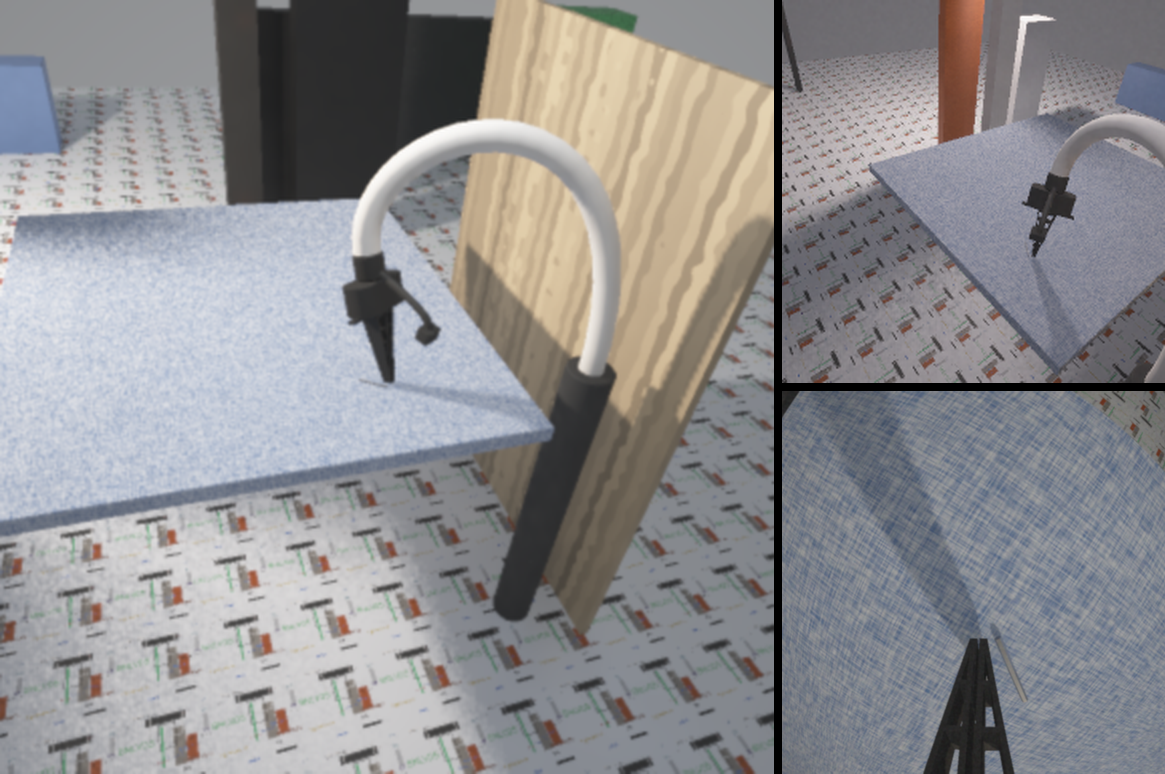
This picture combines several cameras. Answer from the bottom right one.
**Report the depth value at point (1087, 448).**
10.4 cm

**How far back from the lens is point (1159, 577)?**
11.6 cm

**How far would I have to move to get from point (1159, 577) to point (1024, 593) in a straight line?**
9.7 cm

**What distance is point (871, 481) from the camera at?**
11.3 cm

